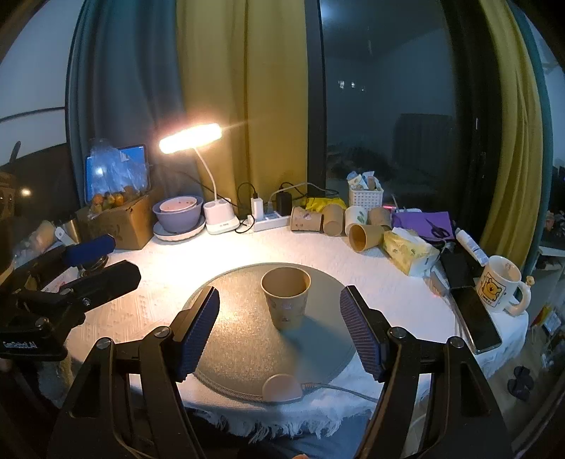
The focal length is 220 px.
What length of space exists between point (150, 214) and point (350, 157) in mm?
718

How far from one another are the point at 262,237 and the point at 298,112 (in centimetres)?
37.9

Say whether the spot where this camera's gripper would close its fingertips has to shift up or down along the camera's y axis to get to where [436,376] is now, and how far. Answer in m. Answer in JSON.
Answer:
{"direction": "down", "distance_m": 0.020}

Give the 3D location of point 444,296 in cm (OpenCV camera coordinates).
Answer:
(33.2, 13.1, 33.7)

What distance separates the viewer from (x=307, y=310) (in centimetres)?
36.4

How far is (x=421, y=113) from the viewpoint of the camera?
70.9 cm

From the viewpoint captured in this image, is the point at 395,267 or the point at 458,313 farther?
the point at 395,267

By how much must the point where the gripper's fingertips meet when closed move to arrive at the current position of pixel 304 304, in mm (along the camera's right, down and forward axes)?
(35, 70, 179)

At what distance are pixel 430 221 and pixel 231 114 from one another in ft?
2.22

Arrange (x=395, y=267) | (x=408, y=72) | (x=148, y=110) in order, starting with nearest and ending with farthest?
(x=395, y=267), (x=148, y=110), (x=408, y=72)

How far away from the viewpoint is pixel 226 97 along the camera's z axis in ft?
1.70

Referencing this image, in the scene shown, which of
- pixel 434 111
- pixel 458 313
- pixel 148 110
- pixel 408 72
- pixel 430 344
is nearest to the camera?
pixel 430 344

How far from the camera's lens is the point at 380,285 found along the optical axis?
407 mm

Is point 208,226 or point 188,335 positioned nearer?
point 188,335

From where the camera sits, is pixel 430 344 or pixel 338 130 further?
pixel 338 130

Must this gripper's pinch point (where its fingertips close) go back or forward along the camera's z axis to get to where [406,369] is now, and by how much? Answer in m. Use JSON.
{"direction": "back", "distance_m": 0.078}

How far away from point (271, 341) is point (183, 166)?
59.2cm

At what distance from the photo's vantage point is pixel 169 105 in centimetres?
52.2

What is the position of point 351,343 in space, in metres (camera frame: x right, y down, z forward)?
(0.110, 0.170, 0.292)

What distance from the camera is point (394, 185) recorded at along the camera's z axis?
0.84 meters

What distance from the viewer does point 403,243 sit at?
1.432ft

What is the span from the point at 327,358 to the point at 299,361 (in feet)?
0.14

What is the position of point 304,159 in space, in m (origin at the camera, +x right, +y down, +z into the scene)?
(0.075, -0.223, 0.653)

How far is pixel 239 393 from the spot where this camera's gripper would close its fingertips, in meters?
0.21

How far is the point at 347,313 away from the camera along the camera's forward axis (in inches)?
4.10

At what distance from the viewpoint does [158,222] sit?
0.65 m

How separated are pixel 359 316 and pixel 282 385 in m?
0.21
